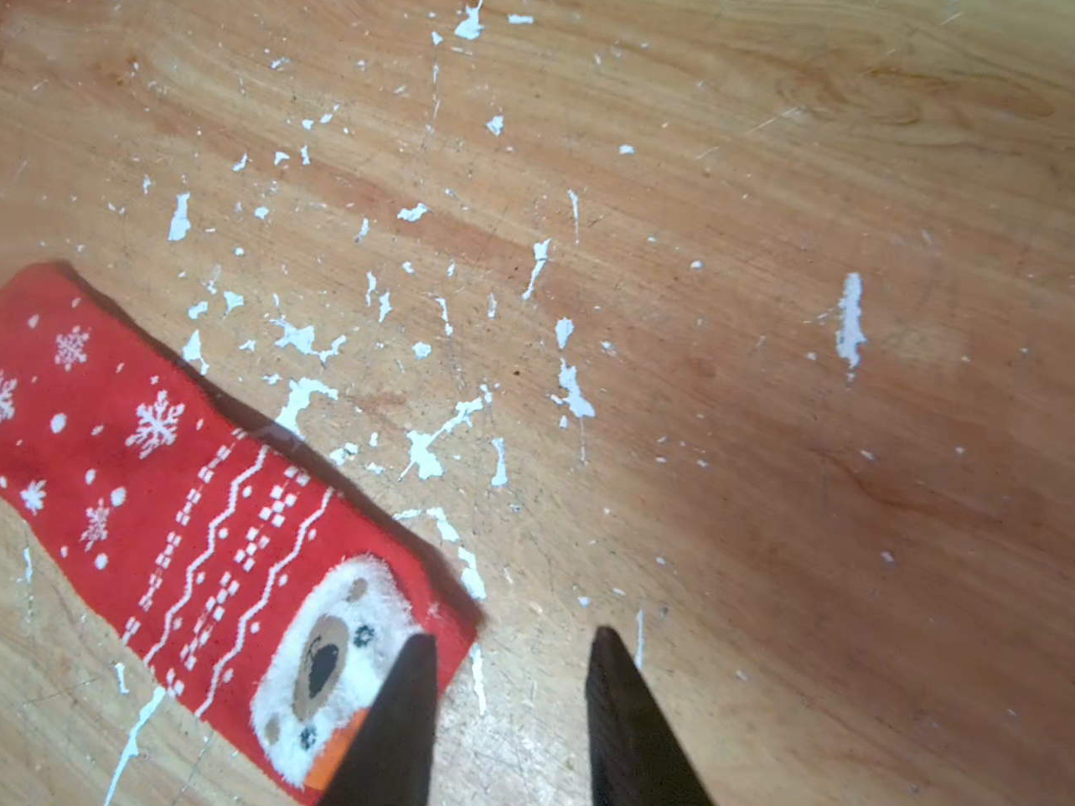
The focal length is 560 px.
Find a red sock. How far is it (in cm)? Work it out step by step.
Position in the image: (255, 589)
Opposite edges: (108, 620), (259, 440)
Size in the image = √((259 − 108)² + (620 − 440)²) = 235 px
Real size ≈ 7.9 cm
Depth = focal length × real size ÷ size in the image = 560 × 7.9 ÷ 235 = 18.8 cm
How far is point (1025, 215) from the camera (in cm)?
17.5
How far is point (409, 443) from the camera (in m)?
0.197
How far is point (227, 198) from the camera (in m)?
0.231
